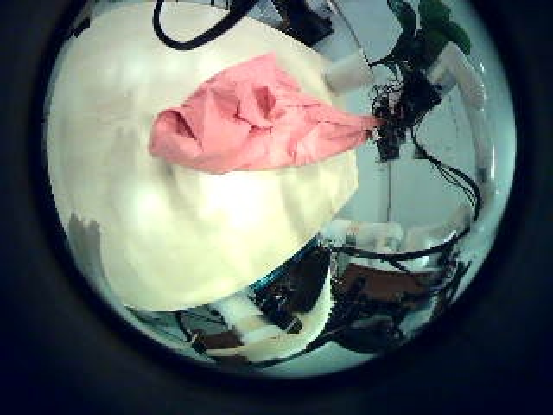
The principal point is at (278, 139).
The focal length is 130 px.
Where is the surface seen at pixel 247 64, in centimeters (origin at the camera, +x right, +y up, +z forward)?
(-7.5, 18.5, 29.0)

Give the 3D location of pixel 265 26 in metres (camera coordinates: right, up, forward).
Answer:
(-0.047, 0.402, 0.369)

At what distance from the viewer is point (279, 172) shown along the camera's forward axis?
1.052 feet

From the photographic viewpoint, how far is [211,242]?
0.189 metres

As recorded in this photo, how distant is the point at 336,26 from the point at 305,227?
1.673 metres

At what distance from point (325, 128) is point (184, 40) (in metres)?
0.401

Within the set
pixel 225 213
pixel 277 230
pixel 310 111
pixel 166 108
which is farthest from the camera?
pixel 310 111

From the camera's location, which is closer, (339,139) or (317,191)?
(339,139)

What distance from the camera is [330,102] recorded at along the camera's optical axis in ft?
1.867

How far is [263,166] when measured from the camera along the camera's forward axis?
263 millimetres

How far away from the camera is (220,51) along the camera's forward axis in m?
0.255

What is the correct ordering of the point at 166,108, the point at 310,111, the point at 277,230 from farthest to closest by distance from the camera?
1. the point at 310,111
2. the point at 277,230
3. the point at 166,108

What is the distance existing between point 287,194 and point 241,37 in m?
0.451

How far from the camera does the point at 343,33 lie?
0.981 meters

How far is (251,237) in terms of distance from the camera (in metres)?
0.243

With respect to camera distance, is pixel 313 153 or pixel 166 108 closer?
pixel 166 108

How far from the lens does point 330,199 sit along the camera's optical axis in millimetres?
462

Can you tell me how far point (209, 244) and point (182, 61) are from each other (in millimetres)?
362

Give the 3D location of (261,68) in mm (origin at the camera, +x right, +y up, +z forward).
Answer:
(-44, 189, 316)

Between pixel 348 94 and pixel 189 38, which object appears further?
pixel 348 94

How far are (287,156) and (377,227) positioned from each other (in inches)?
16.21

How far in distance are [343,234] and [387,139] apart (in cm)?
36.9

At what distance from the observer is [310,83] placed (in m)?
0.477
